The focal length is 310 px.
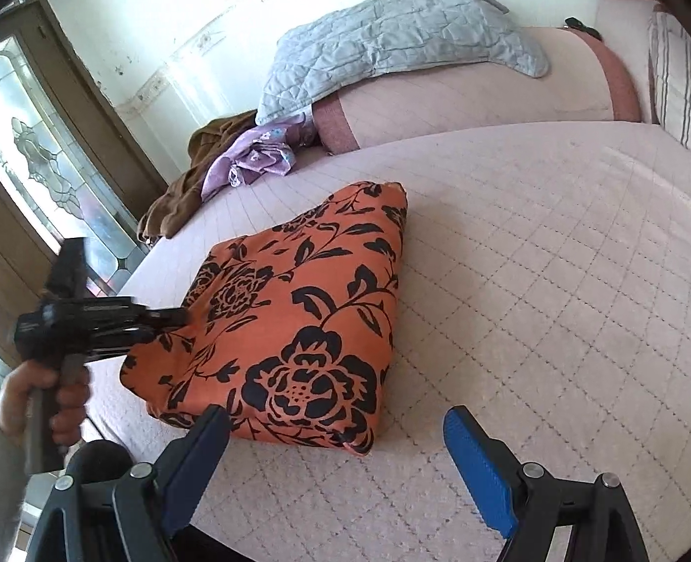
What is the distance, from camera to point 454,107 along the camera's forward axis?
540mm

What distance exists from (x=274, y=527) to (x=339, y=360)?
0.413 ft

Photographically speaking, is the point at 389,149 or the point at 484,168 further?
the point at 389,149

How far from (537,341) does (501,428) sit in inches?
2.68

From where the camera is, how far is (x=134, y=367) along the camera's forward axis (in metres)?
0.206

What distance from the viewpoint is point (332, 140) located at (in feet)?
2.248

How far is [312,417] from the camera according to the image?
14.0cm

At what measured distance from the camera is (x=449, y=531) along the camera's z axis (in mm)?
115

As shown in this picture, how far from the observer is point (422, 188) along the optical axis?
1.284ft

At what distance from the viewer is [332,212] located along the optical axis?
30.1 cm

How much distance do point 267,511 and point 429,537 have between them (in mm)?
110

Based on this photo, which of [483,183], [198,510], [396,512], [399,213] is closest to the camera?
[396,512]

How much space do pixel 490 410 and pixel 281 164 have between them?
65.0cm

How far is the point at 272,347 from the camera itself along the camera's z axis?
0.591 ft

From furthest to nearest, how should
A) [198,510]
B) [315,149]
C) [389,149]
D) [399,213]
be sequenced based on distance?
1. [315,149]
2. [389,149]
3. [399,213]
4. [198,510]

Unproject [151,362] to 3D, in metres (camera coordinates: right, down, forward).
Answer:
(-0.164, 0.064, 0.212)

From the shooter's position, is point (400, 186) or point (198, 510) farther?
point (400, 186)

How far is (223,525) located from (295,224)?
11.65 inches

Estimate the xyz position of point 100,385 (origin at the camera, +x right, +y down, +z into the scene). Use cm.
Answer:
(-41.1, 16.0, 36.4)

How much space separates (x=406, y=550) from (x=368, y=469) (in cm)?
5.9

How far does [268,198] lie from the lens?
1.963ft

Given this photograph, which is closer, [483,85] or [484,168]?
[484,168]

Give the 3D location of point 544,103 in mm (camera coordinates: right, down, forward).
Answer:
(412, -386, 454)
